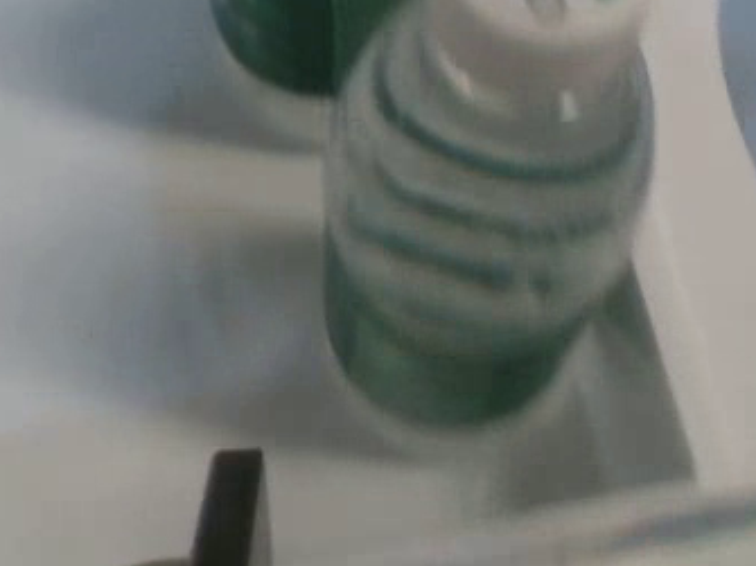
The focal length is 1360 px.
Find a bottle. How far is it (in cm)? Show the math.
Location: (488, 147)
Edges: (331, 120), (647, 173)
Size in pixels = √((647 - 331)² + (173 - 120)²) = 320 px
Physical size ≈ 5.9 cm
Distance = focal length · physical size / size in pixels = 1360 · 5.9 / 320 = 25.1 cm
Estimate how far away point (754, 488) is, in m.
0.279
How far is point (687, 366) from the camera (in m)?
0.288
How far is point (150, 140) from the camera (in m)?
0.386
